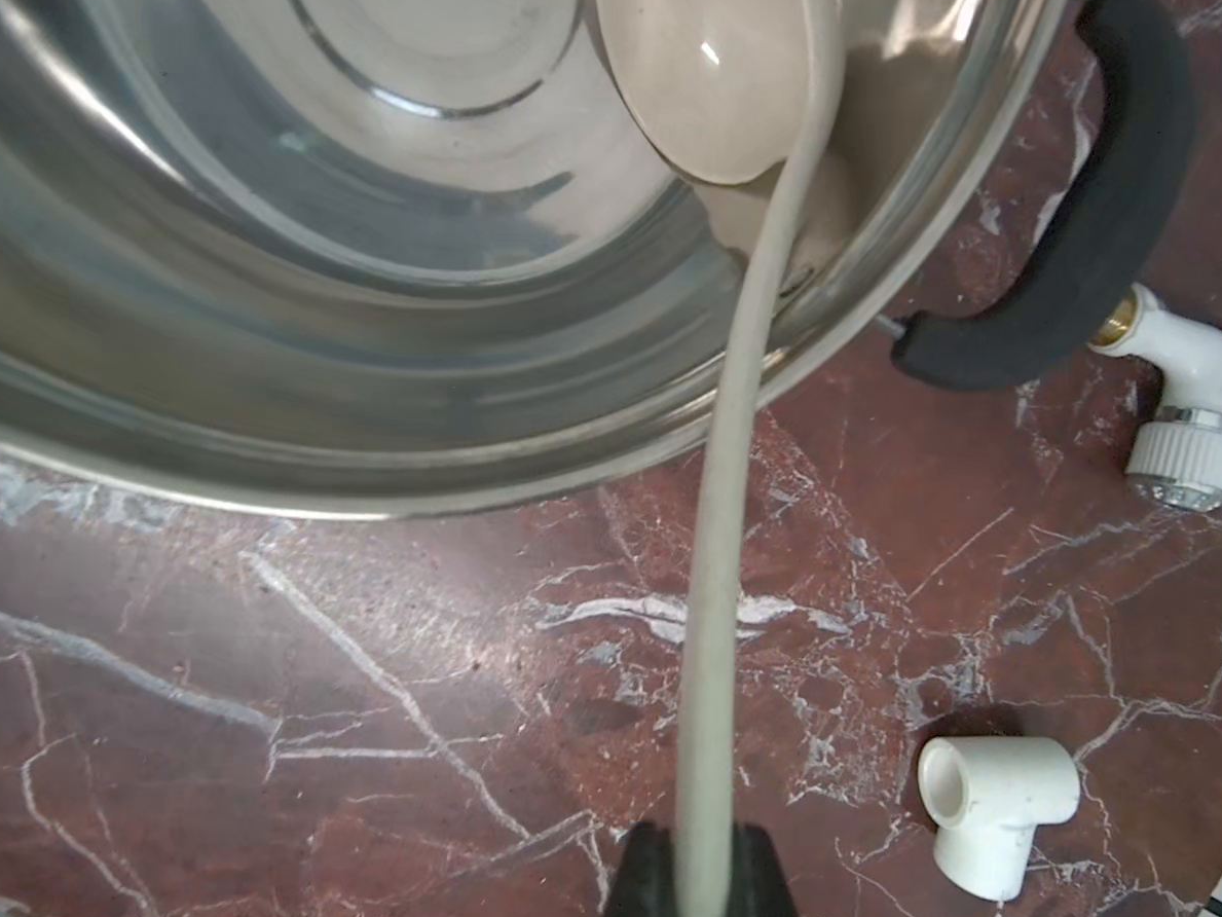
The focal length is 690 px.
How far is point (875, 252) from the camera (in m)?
0.142
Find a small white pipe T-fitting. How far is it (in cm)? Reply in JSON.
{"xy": [997, 786], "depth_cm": 29.1}
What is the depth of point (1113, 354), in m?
0.281
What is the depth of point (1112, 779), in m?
0.357
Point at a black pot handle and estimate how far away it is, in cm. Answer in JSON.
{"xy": [990, 350], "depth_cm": 14.3}
